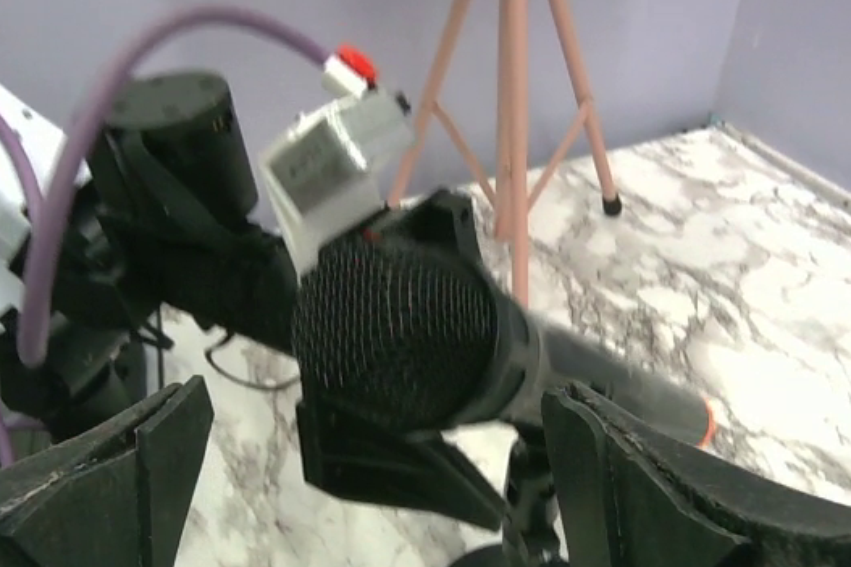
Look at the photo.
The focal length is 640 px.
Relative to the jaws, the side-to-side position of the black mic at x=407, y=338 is 0.7cm to the right.
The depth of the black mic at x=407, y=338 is 15.4cm.
